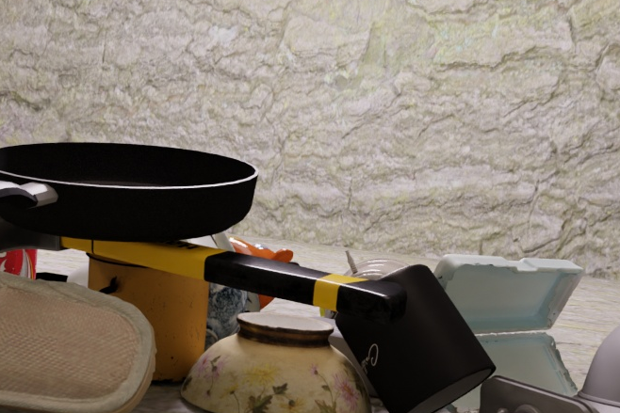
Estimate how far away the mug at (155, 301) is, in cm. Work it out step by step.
Endpoints: (152, 268), (153, 380)
Real size ≈ 8.8 cm
Size in pixels = √((153 − 152)² + (380 − 268)²) = 112 px
Focal length ≈ 860 px
Depth = focal length × real size / size in pixels = 860 × 8.8 / 112 = 67.6 cm
